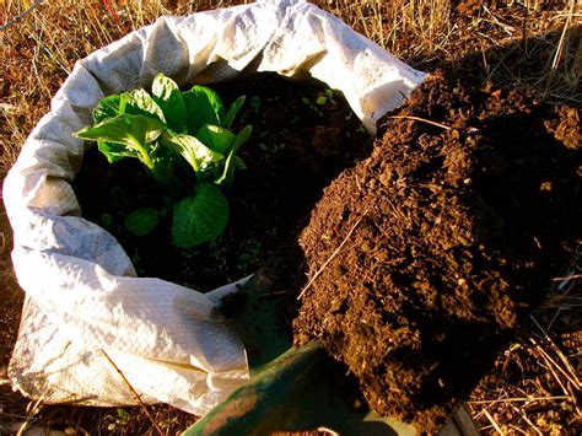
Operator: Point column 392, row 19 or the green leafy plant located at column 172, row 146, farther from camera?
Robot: Point column 392, row 19.
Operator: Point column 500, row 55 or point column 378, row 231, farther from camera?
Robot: Point column 500, row 55.
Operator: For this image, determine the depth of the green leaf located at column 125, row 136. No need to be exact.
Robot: 103 cm.
